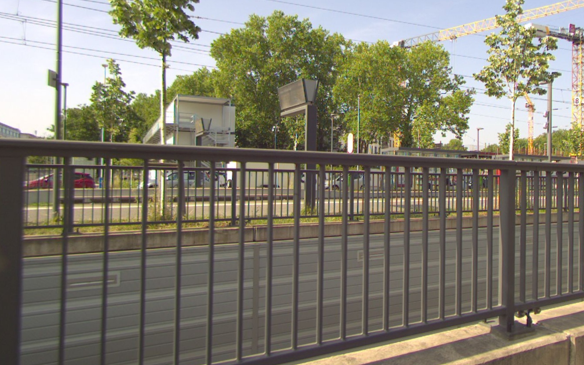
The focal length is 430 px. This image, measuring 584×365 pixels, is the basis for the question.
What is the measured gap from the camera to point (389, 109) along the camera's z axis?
48236mm

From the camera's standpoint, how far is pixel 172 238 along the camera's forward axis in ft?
23.7

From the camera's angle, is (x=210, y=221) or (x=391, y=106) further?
(x=391, y=106)

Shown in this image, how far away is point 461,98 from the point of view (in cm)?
4837

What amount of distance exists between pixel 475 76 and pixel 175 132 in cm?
3482

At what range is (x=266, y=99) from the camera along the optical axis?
63.9m

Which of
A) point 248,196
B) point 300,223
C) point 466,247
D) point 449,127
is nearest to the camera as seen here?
point 300,223

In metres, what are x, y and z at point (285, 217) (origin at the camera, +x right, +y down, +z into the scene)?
(-0.13, 0.76, 9.80)

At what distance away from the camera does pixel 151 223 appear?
320 inches

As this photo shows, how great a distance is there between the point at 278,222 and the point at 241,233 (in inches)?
28.3

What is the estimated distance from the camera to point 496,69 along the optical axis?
13.0m

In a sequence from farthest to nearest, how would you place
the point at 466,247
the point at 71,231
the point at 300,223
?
the point at 466,247 > the point at 300,223 > the point at 71,231

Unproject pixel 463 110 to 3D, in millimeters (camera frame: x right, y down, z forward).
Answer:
(20580, -8276, 49302)

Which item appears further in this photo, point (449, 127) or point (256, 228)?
point (449, 127)

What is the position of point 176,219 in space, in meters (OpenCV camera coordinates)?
(-1.92, 0.59, 7.49)

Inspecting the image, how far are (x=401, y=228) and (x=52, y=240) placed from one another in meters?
6.27

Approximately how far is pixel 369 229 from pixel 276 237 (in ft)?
6.74

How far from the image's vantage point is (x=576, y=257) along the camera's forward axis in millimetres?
11836

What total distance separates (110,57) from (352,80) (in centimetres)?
3439

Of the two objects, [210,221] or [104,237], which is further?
[210,221]

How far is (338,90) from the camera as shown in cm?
5138

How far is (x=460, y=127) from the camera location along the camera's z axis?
163 ft

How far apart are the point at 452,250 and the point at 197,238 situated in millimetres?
5821
